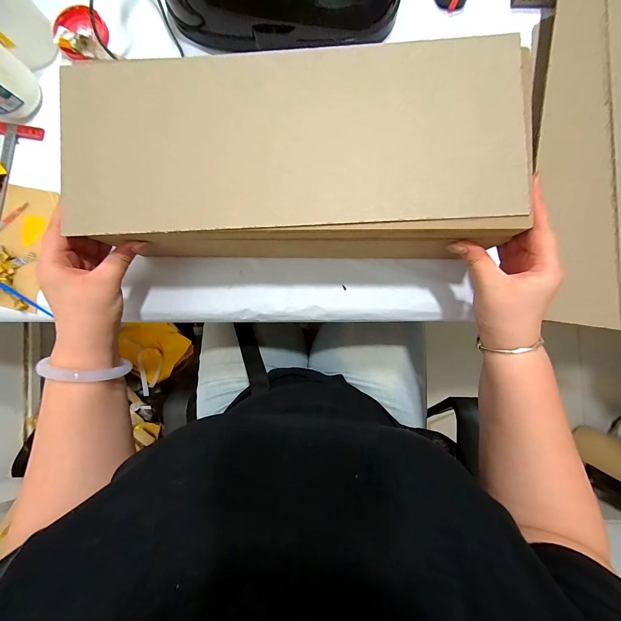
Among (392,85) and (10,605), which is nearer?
(10,605)

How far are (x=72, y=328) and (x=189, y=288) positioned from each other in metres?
0.13

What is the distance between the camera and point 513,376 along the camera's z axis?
0.948ft

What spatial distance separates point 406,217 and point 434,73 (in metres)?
0.14

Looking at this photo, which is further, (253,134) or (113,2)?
(113,2)

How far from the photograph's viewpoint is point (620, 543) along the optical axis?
0.90 metres

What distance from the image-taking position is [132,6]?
39.0cm

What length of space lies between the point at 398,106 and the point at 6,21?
49.9cm

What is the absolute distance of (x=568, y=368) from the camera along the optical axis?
108.5cm

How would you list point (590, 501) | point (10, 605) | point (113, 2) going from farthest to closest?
1. point (113, 2)
2. point (590, 501)
3. point (10, 605)

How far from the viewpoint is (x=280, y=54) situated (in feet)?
0.87

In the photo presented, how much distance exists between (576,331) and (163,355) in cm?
148.8

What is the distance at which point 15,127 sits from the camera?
0.39m

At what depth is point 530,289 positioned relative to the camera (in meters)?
0.27

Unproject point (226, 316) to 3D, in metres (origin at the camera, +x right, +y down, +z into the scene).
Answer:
(-0.114, 0.008, 0.377)

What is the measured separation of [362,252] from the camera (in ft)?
1.17

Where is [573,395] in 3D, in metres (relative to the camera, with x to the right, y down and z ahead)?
(1.014, 0.330, 1.071)

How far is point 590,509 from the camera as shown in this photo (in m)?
0.28

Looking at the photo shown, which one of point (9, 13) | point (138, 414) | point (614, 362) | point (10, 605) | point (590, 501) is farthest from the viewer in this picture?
point (614, 362)

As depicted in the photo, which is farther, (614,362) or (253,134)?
(614,362)

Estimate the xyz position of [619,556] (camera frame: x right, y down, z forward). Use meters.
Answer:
(0.997, 0.793, 0.895)

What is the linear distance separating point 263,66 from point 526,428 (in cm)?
44.8

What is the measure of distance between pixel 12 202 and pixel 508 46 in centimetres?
62.8
